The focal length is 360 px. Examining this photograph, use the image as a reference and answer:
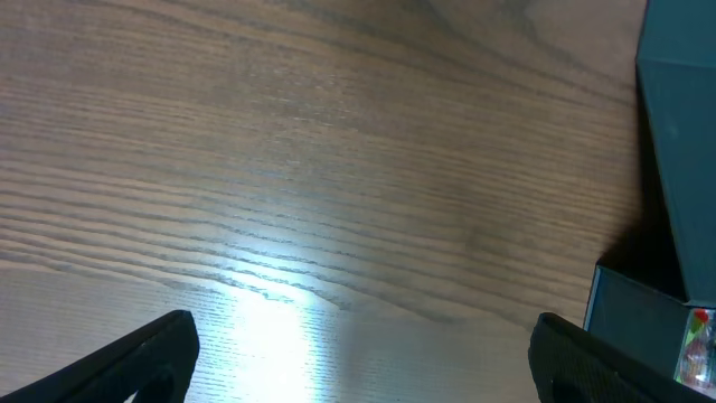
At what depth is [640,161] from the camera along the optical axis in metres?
0.29

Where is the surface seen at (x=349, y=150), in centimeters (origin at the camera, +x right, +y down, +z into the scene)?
(-0.8, -3.9, 27.6)

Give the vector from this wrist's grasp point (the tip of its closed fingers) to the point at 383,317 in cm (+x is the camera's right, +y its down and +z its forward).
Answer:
(2.0, 6.1, 20.4)

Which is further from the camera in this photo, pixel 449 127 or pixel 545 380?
pixel 449 127

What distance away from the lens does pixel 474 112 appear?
277 millimetres

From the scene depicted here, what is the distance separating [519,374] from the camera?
1.035 ft

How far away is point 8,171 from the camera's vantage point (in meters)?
0.27

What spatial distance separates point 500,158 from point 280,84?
6.97 inches

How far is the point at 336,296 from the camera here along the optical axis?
294 mm

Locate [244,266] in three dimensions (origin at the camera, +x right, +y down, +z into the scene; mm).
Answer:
(-91, 51, 286)

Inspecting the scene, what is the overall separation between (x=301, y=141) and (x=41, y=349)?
0.876 feet

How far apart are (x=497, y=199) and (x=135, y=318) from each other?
0.30 metres

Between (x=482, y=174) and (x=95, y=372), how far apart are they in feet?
0.88

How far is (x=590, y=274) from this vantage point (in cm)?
30.4

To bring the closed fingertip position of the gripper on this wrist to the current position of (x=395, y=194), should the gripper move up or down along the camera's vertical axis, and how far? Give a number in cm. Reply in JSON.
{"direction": "up", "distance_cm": 4.0}

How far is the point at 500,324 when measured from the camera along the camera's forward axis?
30.6cm

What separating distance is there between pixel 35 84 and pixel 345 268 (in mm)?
261

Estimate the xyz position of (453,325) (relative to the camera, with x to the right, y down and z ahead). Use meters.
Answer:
(0.078, 0.103, 0.304)

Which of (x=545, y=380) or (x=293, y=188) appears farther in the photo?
(x=293, y=188)

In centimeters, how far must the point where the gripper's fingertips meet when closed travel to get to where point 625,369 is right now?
5.8

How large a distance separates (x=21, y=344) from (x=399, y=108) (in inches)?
13.80

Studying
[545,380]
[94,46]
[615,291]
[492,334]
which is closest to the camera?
[545,380]

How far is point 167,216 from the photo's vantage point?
0.28 metres

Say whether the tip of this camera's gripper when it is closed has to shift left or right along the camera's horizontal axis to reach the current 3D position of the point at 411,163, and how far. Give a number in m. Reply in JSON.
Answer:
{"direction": "right", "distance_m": 0.040}

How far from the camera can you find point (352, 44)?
264mm

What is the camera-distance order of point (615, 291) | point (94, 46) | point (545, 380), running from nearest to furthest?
point (545, 380) < point (94, 46) < point (615, 291)

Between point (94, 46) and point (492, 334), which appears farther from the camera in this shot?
point (492, 334)
